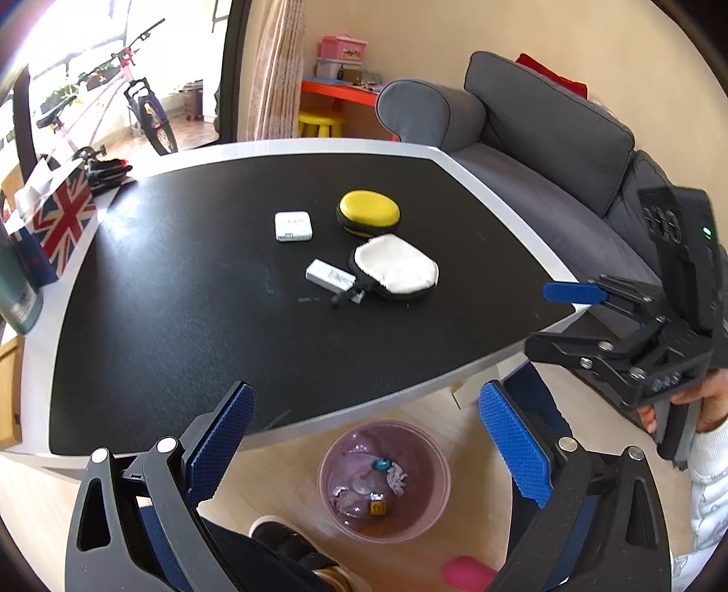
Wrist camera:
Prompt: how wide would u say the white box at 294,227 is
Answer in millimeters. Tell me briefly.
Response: The white box at 294,227 is approximately 40 mm in width.

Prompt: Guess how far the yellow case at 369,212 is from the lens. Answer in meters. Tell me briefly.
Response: The depth of the yellow case at 369,212 is 0.300 m.

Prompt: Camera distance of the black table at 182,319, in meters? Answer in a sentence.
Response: The camera is separated from the black table at 182,319 by 0.202 m.

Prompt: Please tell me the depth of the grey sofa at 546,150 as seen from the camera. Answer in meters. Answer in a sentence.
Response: Relative to the camera, the grey sofa at 546,150 sits at a depth of 0.813 m.

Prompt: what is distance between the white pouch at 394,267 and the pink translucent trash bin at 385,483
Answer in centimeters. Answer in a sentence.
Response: A string stretched from the white pouch at 394,267 to the pink translucent trash bin at 385,483 would measure 48.4 cm.

